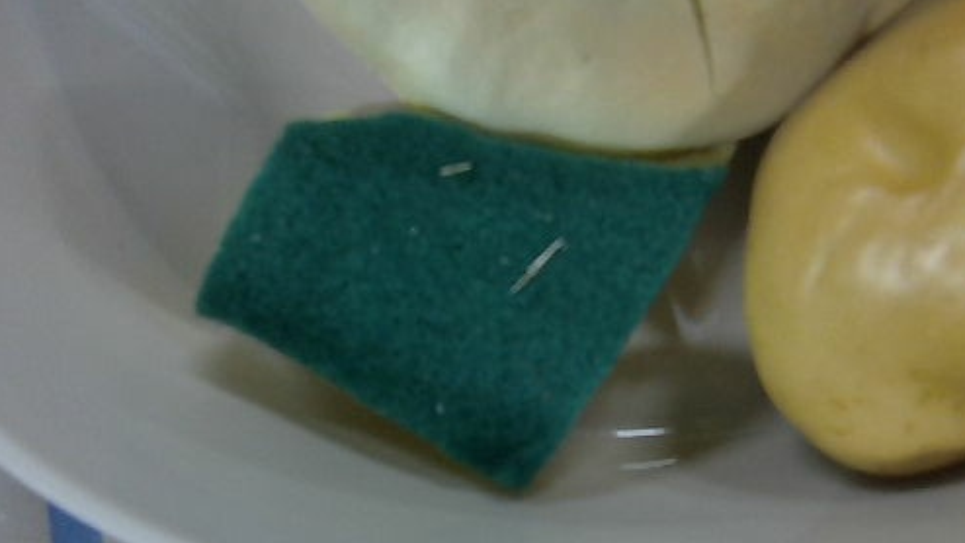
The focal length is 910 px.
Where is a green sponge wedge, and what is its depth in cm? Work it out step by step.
Pixel: (452, 270)
Edges: (285, 133), (629, 331)
Span in the image = √((629 - 285)² + (331 - 133)²) = 397 px
True span ≈ 6.3 cm
Depth = focal length · true span / span in the image = 910 · 6.3 / 397 = 14.4 cm
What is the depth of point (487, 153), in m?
0.14
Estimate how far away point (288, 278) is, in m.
0.15
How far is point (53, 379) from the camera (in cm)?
13.6
